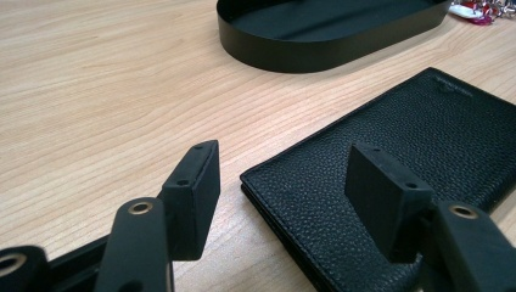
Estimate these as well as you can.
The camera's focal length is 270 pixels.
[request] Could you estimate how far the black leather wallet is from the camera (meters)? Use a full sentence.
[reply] Looking through the camera, the black leather wallet is about 0.167 meters away.
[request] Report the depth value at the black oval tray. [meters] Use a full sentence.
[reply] The black oval tray sits 0.283 meters from the camera.
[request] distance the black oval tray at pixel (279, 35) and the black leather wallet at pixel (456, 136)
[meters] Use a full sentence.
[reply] The estimated distance from the black leather wallet at pixel (456, 136) to the black oval tray at pixel (279, 35) is 0.192 meters.
